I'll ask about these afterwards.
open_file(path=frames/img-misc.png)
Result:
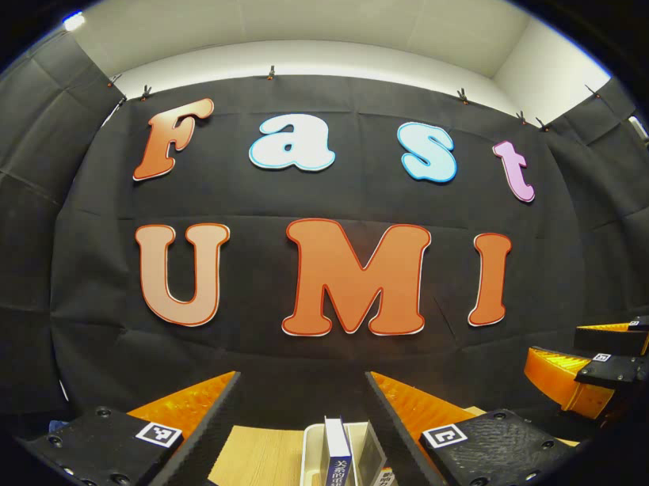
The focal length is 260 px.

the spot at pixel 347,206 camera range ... 64.2 centimeters
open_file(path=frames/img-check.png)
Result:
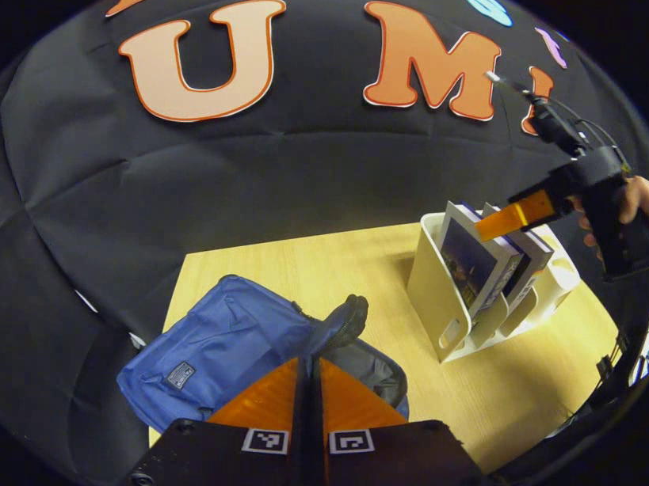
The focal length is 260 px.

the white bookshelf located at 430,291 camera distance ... 41.7 centimeters
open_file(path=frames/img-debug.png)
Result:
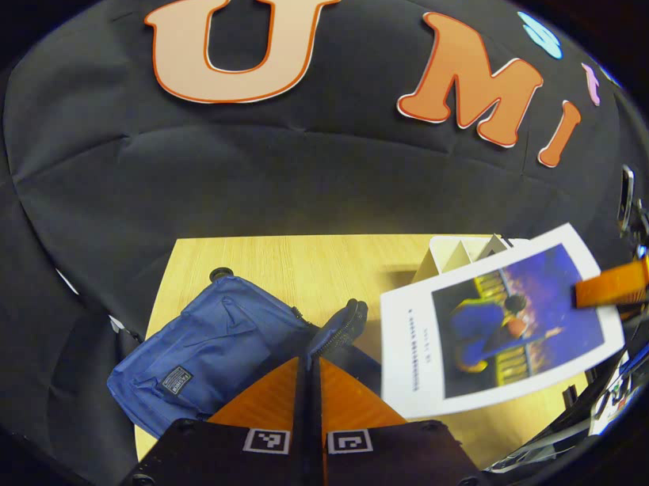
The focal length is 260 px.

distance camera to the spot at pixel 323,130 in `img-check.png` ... 46.5 centimeters
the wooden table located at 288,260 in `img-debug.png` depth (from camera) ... 60.4 centimeters
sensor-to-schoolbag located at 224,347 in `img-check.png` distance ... 32.8 centimeters
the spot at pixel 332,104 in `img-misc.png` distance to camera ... 73.7 centimeters
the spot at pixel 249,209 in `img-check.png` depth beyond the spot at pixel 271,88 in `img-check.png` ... 21.3 centimeters
